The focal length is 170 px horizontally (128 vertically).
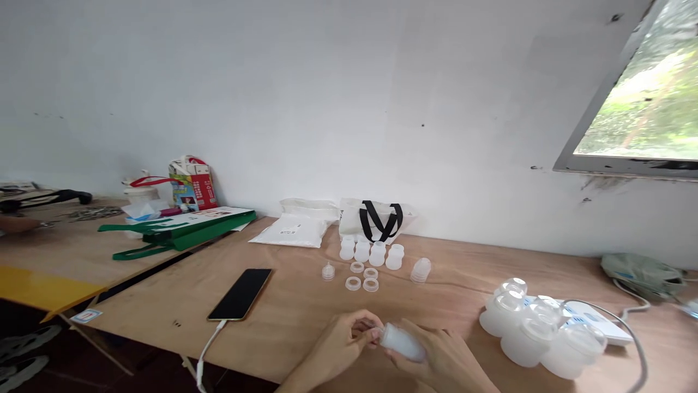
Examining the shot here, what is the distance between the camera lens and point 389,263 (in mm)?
556

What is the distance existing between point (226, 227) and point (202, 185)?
0.31 metres

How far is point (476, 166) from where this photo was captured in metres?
0.64

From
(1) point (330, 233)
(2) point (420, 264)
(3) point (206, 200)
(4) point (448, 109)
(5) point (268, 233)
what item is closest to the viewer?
(2) point (420, 264)

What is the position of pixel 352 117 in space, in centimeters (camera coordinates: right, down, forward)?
(-0.7, -39.8, 64.8)

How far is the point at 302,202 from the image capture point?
832 millimetres

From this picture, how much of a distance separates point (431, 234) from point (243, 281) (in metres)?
0.71

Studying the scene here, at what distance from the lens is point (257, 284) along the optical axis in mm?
477

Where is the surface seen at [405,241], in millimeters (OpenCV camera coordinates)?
(220, 244, 739)

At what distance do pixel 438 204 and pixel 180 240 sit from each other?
3.151ft

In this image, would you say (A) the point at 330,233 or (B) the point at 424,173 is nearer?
(B) the point at 424,173

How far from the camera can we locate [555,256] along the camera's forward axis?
695mm

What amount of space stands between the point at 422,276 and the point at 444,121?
26.43 inches

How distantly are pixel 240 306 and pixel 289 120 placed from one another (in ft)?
2.65

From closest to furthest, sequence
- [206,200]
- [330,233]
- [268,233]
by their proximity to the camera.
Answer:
[268,233] < [330,233] < [206,200]

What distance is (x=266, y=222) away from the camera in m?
0.84

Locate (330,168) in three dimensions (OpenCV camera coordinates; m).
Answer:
(-0.100, -0.165, 0.739)

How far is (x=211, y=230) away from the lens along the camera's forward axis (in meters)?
0.70

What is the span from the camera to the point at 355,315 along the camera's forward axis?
30.3 cm

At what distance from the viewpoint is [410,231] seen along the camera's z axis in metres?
0.78

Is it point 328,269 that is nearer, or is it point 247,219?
point 328,269

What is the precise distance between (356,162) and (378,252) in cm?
45.6

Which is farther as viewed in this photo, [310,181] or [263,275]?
[310,181]
